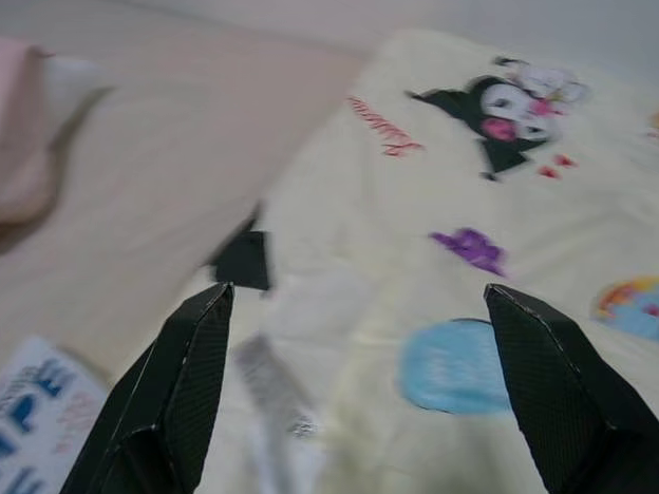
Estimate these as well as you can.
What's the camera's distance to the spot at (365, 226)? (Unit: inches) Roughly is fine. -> 19 in, roughly.
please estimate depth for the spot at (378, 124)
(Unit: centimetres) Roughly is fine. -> It's 59 cm away.
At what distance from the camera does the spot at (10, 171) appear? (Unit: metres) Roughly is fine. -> Estimated at 0.53 m.
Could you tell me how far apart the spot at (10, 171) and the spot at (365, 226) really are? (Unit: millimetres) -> Best guess: 446 mm.
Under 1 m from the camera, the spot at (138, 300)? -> Yes
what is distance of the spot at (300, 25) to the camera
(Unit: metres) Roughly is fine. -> Around 0.85 m.
